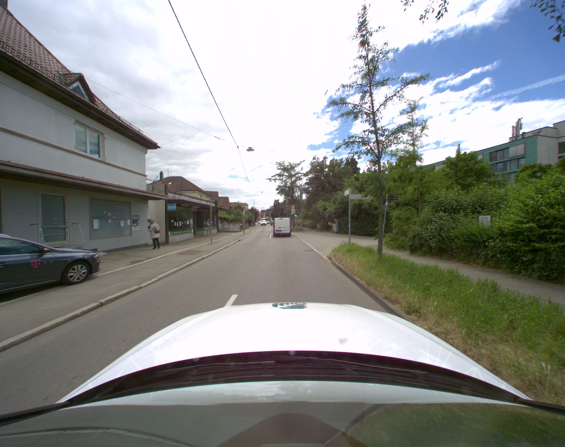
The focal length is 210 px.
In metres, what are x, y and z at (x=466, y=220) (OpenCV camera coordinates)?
(6.47, -0.07, 7.61)

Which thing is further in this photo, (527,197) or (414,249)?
(414,249)

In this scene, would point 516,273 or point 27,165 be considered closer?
point 516,273

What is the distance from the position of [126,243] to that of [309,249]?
10.2 m

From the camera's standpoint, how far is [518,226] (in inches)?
205

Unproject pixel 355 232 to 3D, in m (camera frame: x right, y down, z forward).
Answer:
(8.09, 1.14, 24.68)

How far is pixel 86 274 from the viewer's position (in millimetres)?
6012

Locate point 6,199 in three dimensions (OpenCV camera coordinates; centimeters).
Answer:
(-884, -71, 668)

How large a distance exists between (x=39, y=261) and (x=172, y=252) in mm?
6765

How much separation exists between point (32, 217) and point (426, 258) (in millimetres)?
14636

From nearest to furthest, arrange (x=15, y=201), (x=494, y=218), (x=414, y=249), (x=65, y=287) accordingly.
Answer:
(x=65, y=287)
(x=494, y=218)
(x=15, y=201)
(x=414, y=249)

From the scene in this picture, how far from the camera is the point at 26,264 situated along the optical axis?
4673 millimetres

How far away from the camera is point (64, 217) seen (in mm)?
8486

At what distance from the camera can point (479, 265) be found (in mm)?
6693

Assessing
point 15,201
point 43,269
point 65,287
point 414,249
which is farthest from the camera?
point 414,249

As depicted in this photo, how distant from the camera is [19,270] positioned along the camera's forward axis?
461cm

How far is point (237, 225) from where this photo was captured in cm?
3248

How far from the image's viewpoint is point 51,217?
26.7 ft

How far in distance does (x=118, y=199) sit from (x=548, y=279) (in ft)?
54.1

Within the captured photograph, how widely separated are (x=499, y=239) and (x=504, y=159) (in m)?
60.9

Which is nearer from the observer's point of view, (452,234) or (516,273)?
(516,273)

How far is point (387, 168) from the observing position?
5861 mm

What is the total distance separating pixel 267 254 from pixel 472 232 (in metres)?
8.03
